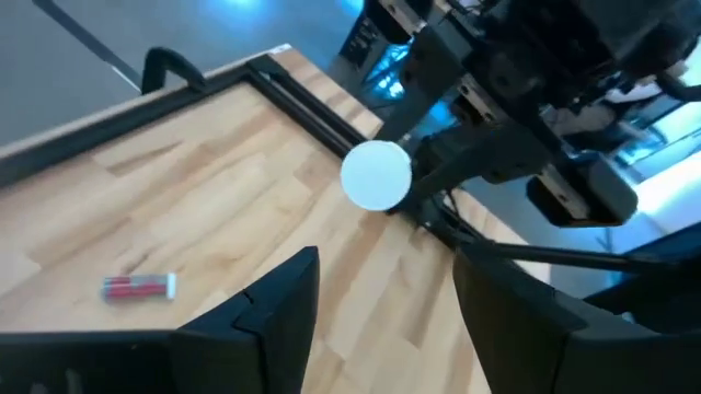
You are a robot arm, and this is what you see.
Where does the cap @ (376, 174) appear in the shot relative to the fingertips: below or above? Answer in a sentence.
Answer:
The cap @ (376, 174) appears above the fingertips in the shot.
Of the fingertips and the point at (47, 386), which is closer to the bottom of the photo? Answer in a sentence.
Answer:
The point at (47, 386) is nearer the bottom of the photo than the fingertips.
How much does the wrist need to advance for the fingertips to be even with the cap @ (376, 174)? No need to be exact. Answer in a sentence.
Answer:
Along the tool axis, the cap @ (376, 174) sits beyond the tool tip by 3 centimeters.
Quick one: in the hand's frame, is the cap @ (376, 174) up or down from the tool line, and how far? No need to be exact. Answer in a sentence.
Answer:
The up/down move of the end effector in its own frame that lines it up with the cap @ (376, 174) is 2 centimeters up.
